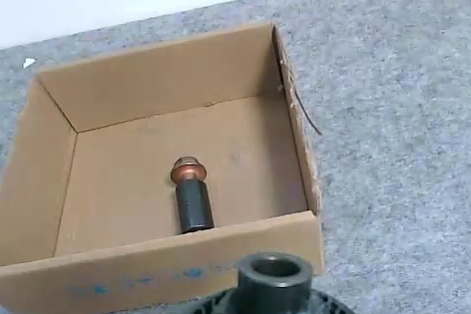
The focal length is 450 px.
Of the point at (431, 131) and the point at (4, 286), the point at (431, 131) is lower.
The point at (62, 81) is 0.04 m above the table.
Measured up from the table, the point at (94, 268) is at 0.05 m.
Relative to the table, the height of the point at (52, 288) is 0.04 m.
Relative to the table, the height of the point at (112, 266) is 0.05 m.
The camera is 0.21 m above the table.
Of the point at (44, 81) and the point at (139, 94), the point at (44, 81) is higher.
